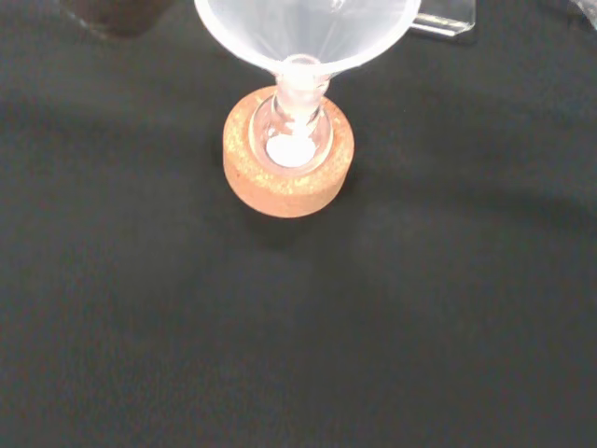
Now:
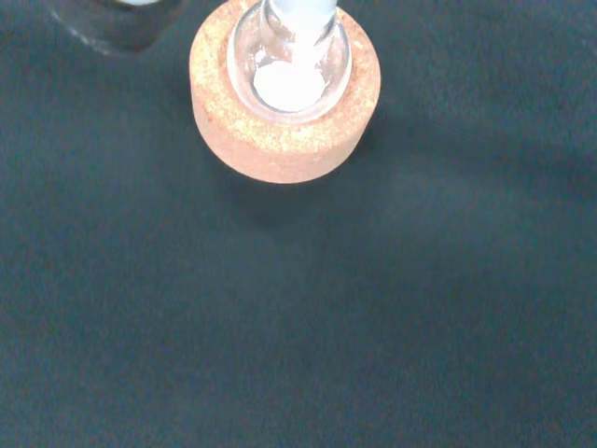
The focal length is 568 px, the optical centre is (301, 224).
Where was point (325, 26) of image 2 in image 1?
[313, 112]
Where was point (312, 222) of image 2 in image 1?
[311, 244]
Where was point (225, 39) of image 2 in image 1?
[246, 121]
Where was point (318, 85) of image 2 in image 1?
[311, 149]
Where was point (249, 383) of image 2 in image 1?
[272, 354]
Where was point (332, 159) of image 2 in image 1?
[323, 198]
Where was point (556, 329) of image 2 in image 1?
[489, 312]
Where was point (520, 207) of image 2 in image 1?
[460, 228]
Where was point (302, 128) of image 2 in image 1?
[302, 178]
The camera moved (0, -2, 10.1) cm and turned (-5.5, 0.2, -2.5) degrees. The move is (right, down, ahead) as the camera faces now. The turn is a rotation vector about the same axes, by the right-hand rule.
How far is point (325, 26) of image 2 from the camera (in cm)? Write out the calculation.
Same point in image 1: (313, 112)
Lens distortion: small
Without the rotation = (313, 112) rotated by (5.5, -0.2, 2.5) degrees = (317, 55)
Shift in y = 55 - 26 = 29 px
Pixels from centre = 55 - 224 = -169 px
Depth = (focal length * move down - pixels from centre * move ahead) / shift = (568 * (-2) - (-169) * 10.1) / 29 = (-1136 - (-1706.9)) / 29 = 570.9 / 29 = 19.7 cm
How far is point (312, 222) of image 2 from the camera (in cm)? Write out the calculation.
Same point in image 1: (311, 244)
Lens distortion: small
Without the rotation = (311, 244) rotated by (5.5, -0.2, 2.5) degrees = (309, 190)
Shift in y = 190 - 222 = -32 px
Pixels from centre = 190 - 224 = -34 px
Depth = (focal length * move down - pixels from centre * move ahead) / shift = (568 * (-2) - (-34) * 10.1) / (-32) = (-1136 - (-343.4)) / (-32) = -792.6 / (-32) = 24.8 cm
